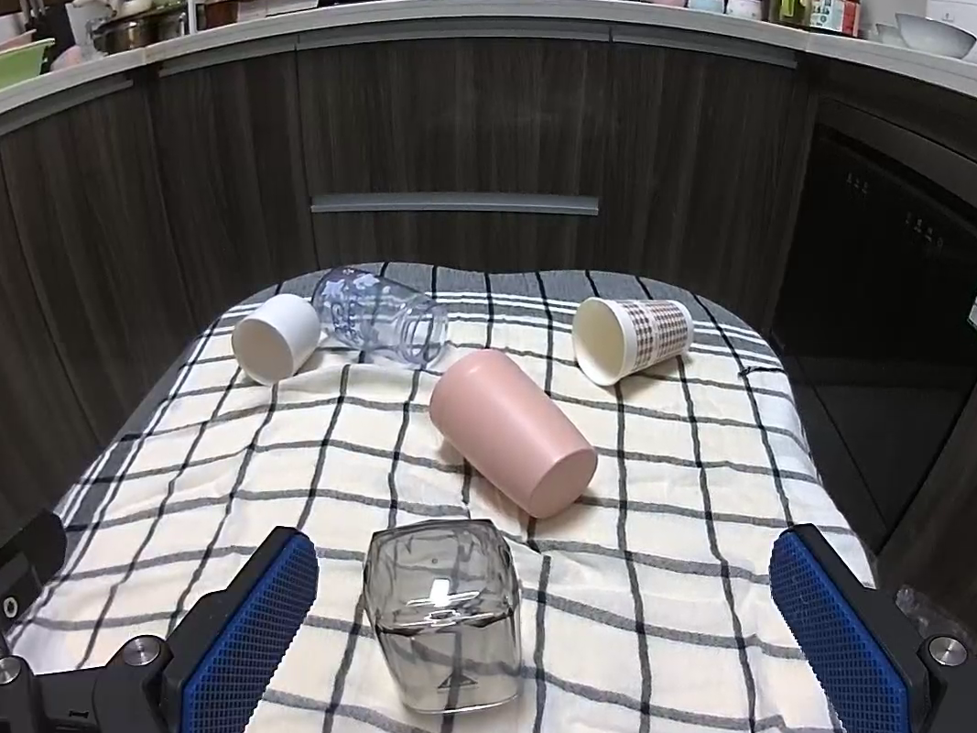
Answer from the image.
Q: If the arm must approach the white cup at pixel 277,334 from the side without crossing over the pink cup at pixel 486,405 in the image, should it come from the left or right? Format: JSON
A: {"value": "left"}
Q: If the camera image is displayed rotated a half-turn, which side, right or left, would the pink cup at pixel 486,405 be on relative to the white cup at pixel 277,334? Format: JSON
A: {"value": "left"}
